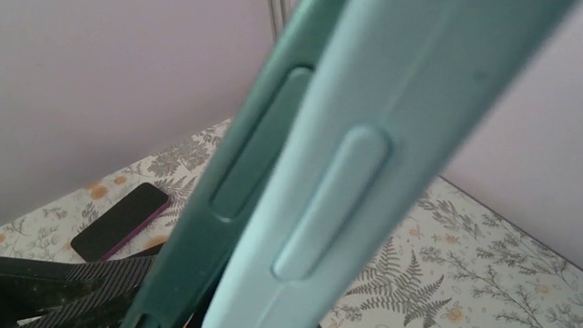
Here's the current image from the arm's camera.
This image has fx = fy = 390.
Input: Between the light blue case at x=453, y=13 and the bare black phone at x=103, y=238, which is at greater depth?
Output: The bare black phone is deeper.
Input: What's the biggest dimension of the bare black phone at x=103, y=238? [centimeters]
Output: I'd guess 14.5 cm.
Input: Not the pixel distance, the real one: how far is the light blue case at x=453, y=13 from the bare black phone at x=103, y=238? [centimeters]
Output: That's roughly 57.7 cm.
